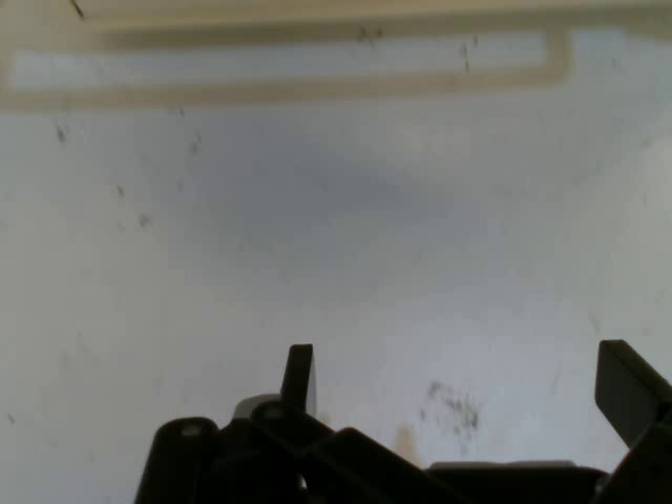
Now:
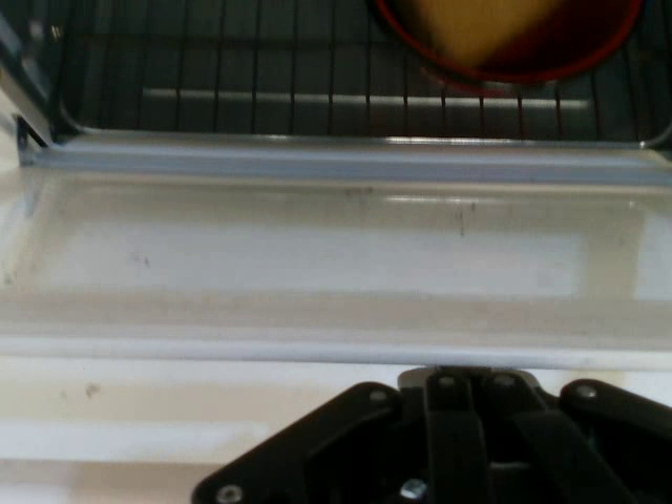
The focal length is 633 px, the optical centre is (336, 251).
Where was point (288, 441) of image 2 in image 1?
on the gripper
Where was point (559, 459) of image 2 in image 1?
on the gripper
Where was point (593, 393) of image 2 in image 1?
on the gripper
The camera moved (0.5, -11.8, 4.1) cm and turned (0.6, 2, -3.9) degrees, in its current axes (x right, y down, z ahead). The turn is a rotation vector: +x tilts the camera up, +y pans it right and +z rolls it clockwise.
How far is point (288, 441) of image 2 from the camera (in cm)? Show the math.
Match in image 1: it moves with the camera, so can't triangulate
Estimated depth ≈ 11.7 cm
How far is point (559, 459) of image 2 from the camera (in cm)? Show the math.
Match in image 1: it moves with the camera, so can't triangulate
Estimated depth ≈ 10.3 cm
